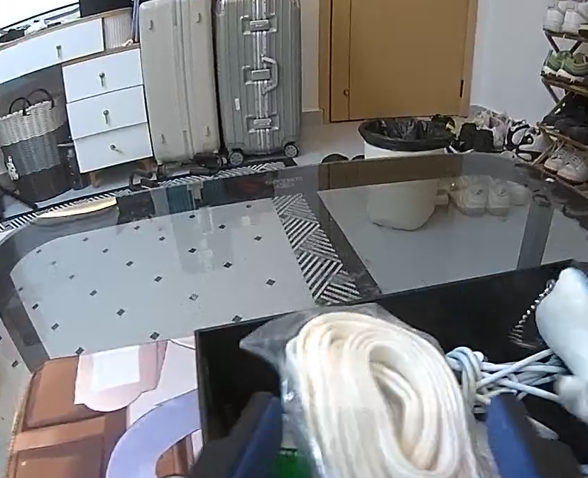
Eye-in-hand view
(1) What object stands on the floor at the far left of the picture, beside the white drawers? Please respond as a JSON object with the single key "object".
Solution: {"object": "woven basket"}
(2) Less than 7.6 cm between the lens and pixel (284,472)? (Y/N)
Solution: N
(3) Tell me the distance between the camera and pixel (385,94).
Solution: around 233.8 cm
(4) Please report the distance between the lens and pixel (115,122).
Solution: around 167.5 cm
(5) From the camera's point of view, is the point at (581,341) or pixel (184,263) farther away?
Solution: pixel (184,263)
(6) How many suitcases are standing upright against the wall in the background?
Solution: There are two suitcases standing upright against the wall.
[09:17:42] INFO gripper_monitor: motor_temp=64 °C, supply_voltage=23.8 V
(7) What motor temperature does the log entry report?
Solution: The log entry reports a motor temperature of 64 °C.
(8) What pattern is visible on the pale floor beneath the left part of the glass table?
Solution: Small dark diamond shapes
